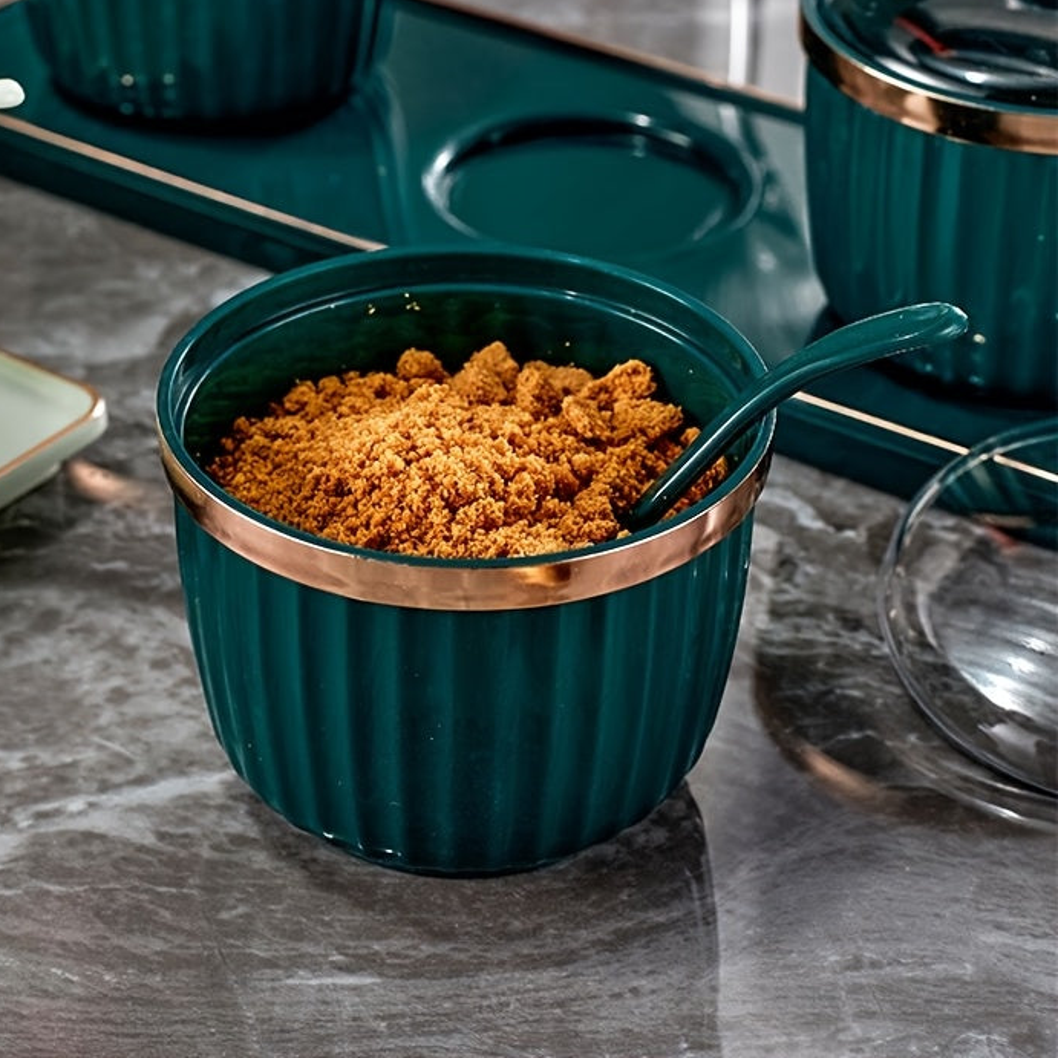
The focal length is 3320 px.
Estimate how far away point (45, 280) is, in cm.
70.7
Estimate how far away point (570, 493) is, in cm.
52.8
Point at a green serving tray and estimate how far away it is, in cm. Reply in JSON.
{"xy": [496, 186], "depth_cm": 72.9}
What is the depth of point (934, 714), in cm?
56.9
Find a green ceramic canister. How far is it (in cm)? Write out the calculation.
Pixel: (443, 637)
Edge pixels: (397, 251), (512, 867)
Size in the image = √((512 - 397)² + (867 - 251)²) = 627 px
Physical size ≈ 9.7 cm
Depth = focal length × physical size / size in the image = 3320 × 9.7 / 627 = 51.4 cm
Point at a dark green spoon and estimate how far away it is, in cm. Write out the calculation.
Pixel: (793, 382)
Edge pixels: (622, 519), (943, 302)
Size in the image = √((943 - 622)² + (519 - 302)²) = 387 px
Physical size ≈ 6.0 cm
Depth = focal length × physical size / size in the image = 3320 × 6.0 / 387 = 51.5 cm
